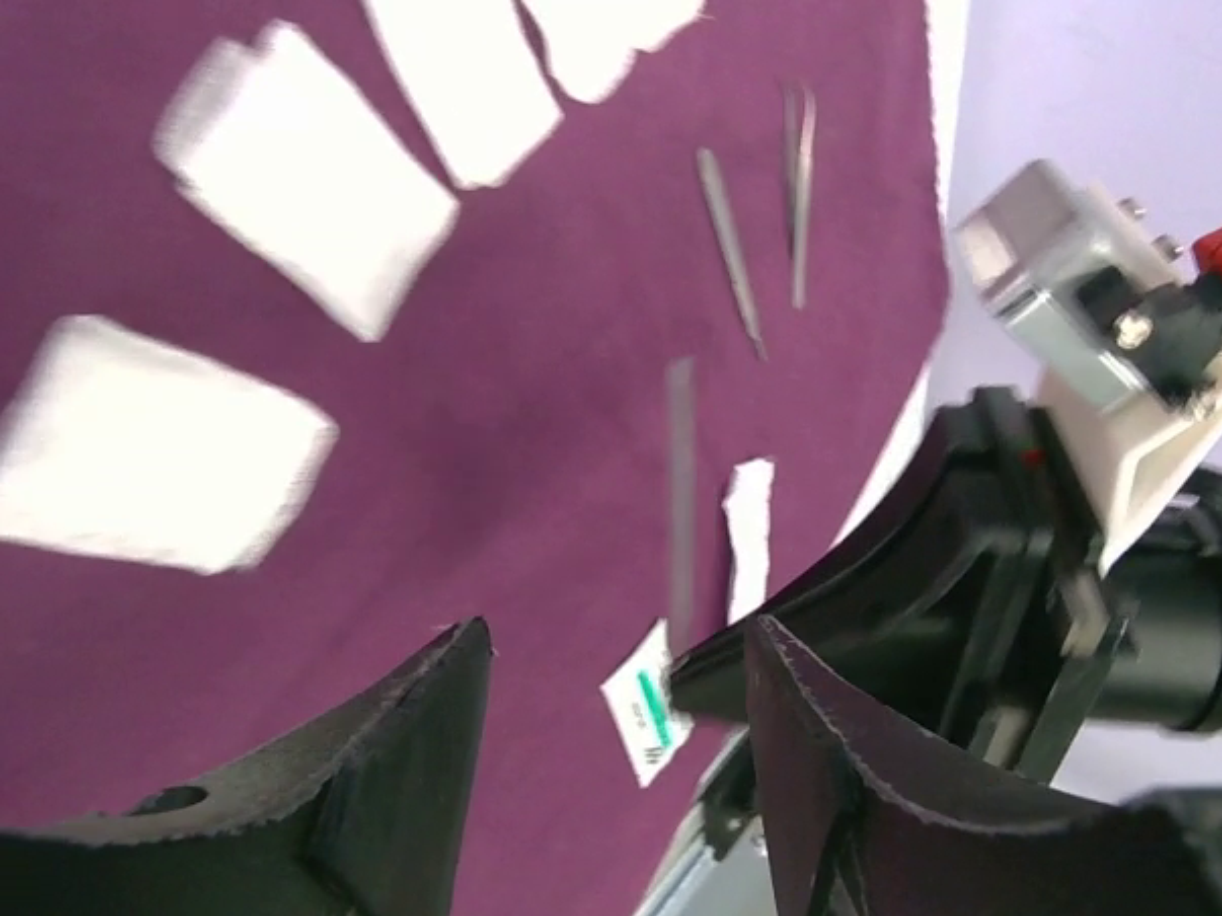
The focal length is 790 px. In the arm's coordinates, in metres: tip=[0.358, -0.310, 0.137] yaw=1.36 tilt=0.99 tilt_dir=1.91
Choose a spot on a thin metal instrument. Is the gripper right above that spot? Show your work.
Thin metal instrument: at (799, 110)
Where the gripper would land: (276, 479)
Error right in the picture ≈ 0.284 m
Error up in the picture ≈ 0.107 m
Picture right, in the arm's axes = (cos(yaw), sin(yaw)) = (cos(1.36), sin(1.36)) = (0.209, 0.978)
Picture up, in the arm's axes = (-sin(yaw), cos(yaw)) = (-0.978, 0.209)
Move = error right · picture right + error up · picture up = 0.284 · (0.209, 0.978) + 0.107 · (-0.978, 0.209) = (-0.045, 0.300) m
New position = tip + move = (0.358, -0.310) + (-0.045, 0.300) = (0.313, -0.010) m
Distance to move = √((-0.045)² + 0.300²) = 0.303 m
Lined up (within 0.02 m)? 0.303 ≥ 0.02, so no
